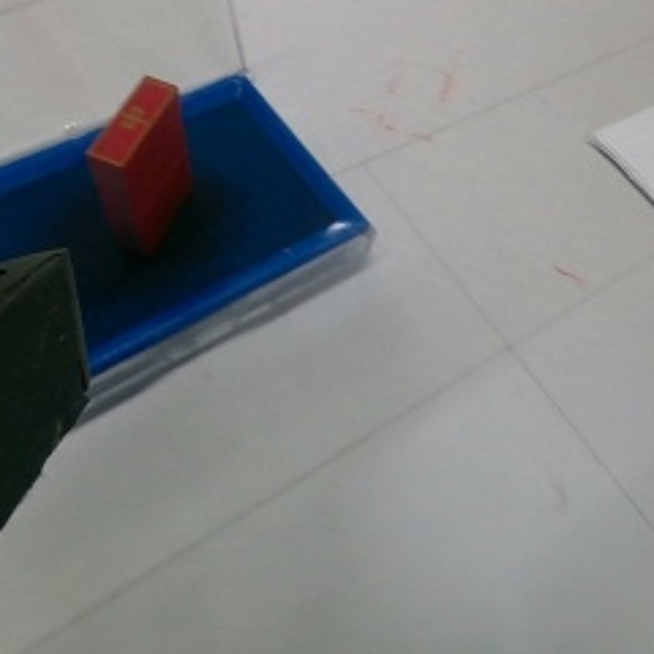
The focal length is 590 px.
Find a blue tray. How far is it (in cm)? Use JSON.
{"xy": [268, 216], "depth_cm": 20.0}
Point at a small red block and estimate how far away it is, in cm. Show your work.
Location: (137, 156)
Edges: (128, 99), (154, 253)
Size in the image = √((154 − 128)² + (253 − 99)²) = 156 px
Physical size ≈ 4.6 cm
Distance from the camera = focal length × physical size / size in the image = 590 × 4.6 / 156 = 17.4 cm
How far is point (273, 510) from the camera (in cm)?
17.2
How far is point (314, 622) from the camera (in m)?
0.160
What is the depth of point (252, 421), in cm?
18.3
